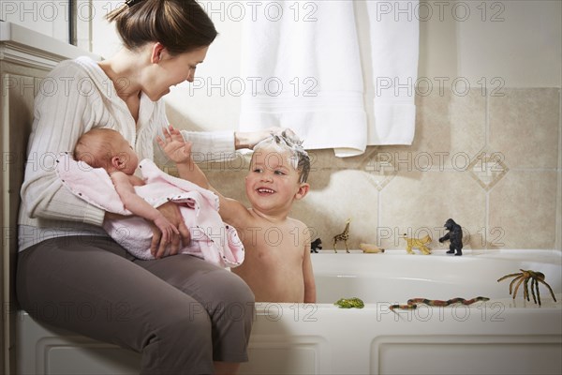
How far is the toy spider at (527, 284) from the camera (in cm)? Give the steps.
Edges: (496, 280), (555, 295)
Physical size ≈ 13.0 cm
Apparent size = √((555 − 496)² + (295 − 280)²) = 61 px
Focal length ≈ 660 px
Depth = focal length × physical size / apparent size = 660 × 13.0 / 61 = 140.7 cm
